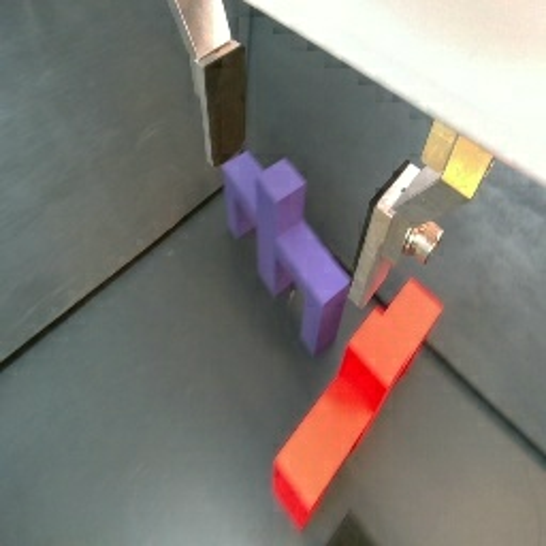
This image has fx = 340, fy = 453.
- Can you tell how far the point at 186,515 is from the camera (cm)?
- 25.2 centimeters
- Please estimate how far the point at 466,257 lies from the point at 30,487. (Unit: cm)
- 39.2 centimeters
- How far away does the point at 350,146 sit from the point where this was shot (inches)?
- 14.0 inches
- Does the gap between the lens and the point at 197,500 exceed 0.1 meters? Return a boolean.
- True
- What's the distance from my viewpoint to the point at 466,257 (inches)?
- 11.8 inches
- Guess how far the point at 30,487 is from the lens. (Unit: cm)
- 26.0 centimeters
